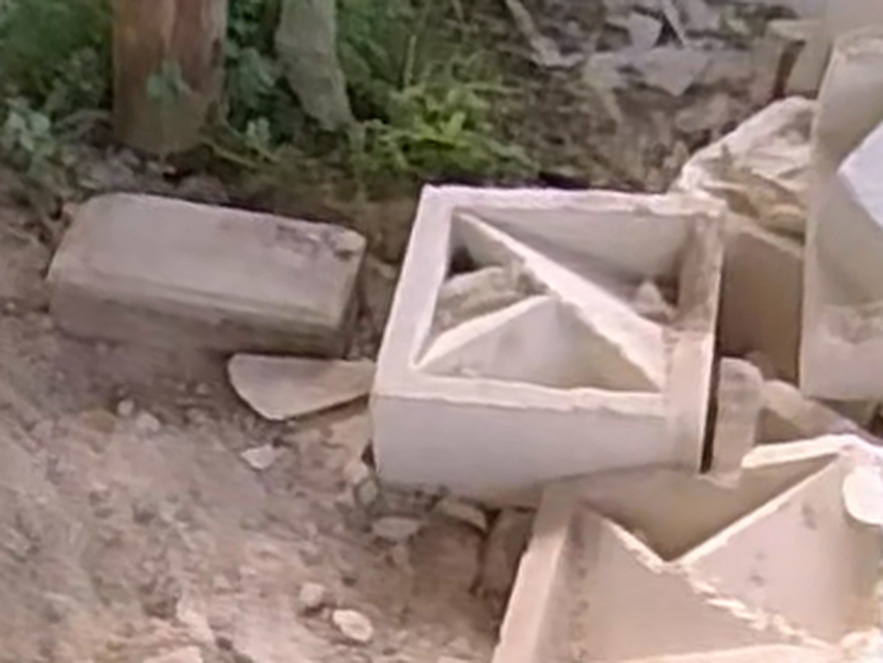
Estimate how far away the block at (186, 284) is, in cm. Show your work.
Endpoints: (51, 258), (356, 305)
Physical size ≈ 21.9 cm
Size in the image = √((356 - 51)² + (305 - 258)²) = 309 px
Focal length ≈ 1520 px
Depth = focal length × physical size / size in the image = 1520 × 21.9 / 309 = 107.7 cm
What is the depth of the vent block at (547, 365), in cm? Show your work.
Endpoints: (380, 345), (715, 345)
Physical size ≈ 21.8 cm
Size in the image = 715 - 380 = 335 px
Depth = focal length × physical size / size in the image = 1520 × 21.8 / 335 = 98.9 cm
